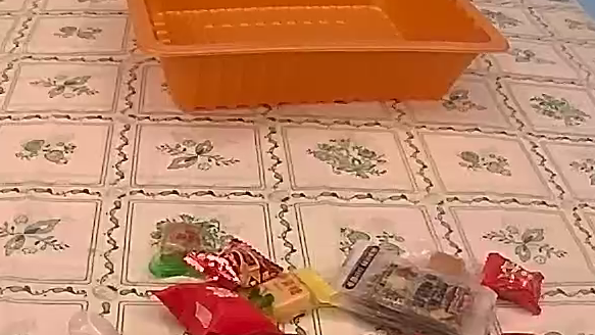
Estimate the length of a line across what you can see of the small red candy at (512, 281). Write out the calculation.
Real span ≈ 3.7 cm
Endpoints: (483, 268), (541, 295)
Apparent span = sqrt((541 - 483)^2 + (295 - 268)^2) = 64 px
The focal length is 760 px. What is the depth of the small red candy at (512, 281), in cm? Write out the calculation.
Distance = focal length * real span / apparent span = 760 * 3.7 / 64 = 43.9 cm
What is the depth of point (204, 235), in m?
0.44
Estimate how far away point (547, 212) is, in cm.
49.2
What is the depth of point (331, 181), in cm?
49.2
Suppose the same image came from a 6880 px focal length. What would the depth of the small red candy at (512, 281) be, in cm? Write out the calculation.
Distance = focal length * real span / apparent span = 6880 * 3.7 / 64 = 397.8 cm
